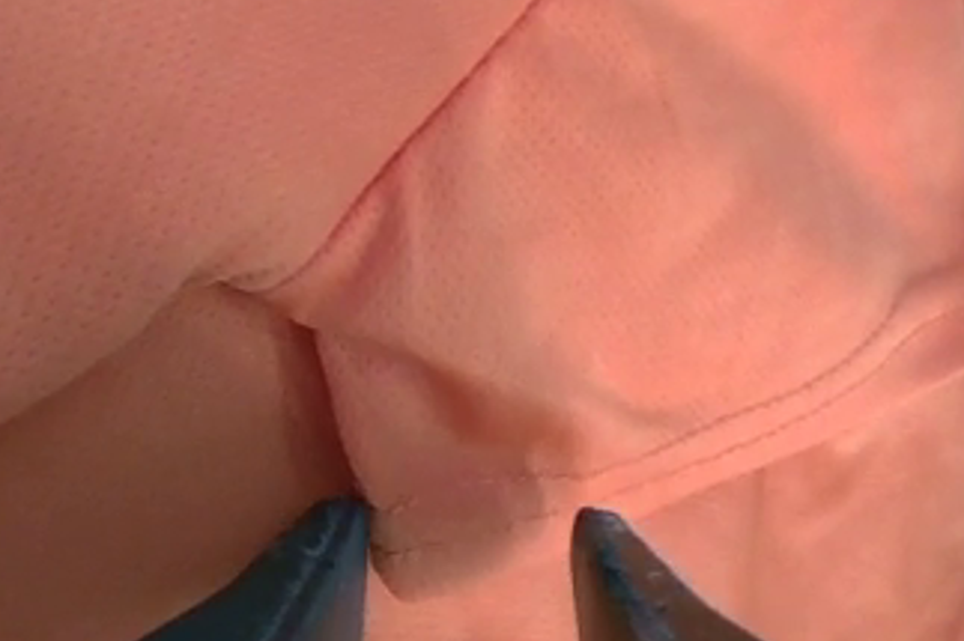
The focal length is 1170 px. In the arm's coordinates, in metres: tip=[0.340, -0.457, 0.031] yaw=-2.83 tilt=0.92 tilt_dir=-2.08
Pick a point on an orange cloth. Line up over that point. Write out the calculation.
Orange cloth: at (114, 114)
Spot straight below the gripper: (460, 540)
Gap right in the image ≈ -0.042 m
Gap up in the image ≈ 0.055 m
Image right, in the arm's axes = (cos(yaw), sin(yaw)) = (cos(-2.83), sin(-2.83)) = (-0.952, -0.307)
Image up, in the arm's axes = (-sin(yaw), cos(yaw)) = (0.307, -0.952)
Move = gap right · image right + gap up · image up = -0.042 · (-0.952, -0.307) + 0.055 · (0.307, -0.952) = (0.057, -0.039) m
Target = tip + move = (0.340, -0.457) + (0.057, -0.039) = (0.397, -0.496) m
Distance to move = √(0.057² + (-0.039)²) = 0.069 m
Already lined up (within 0.02 m)? 0.069 ≥ 0.02, so no
